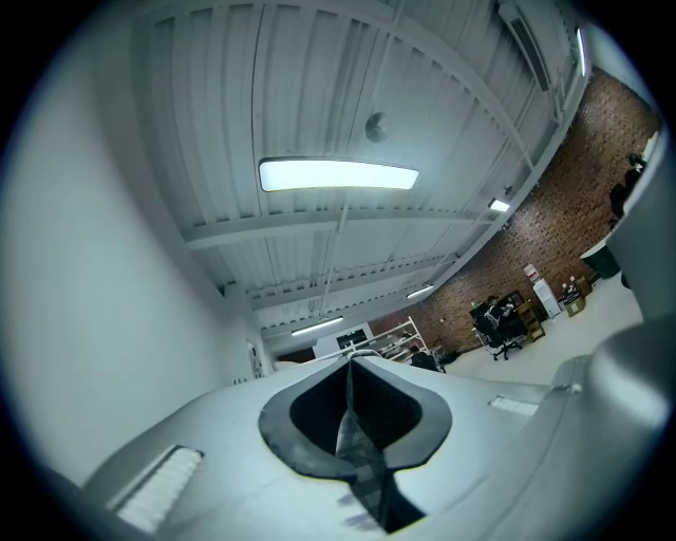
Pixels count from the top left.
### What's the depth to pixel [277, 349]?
3689 mm.

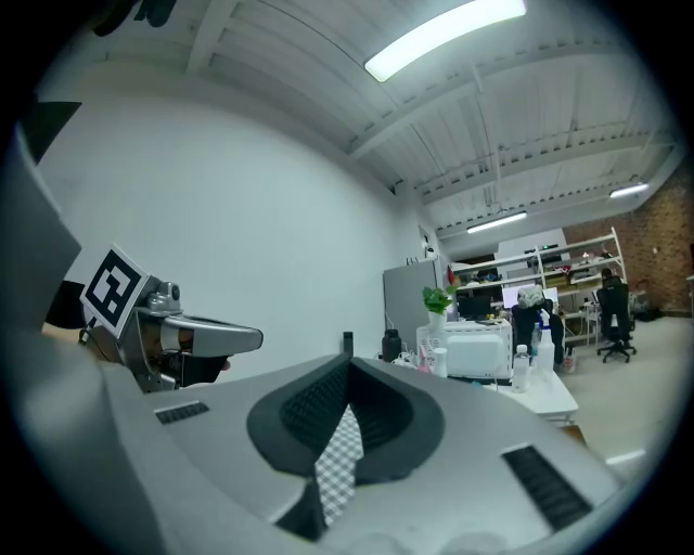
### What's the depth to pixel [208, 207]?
634 mm.

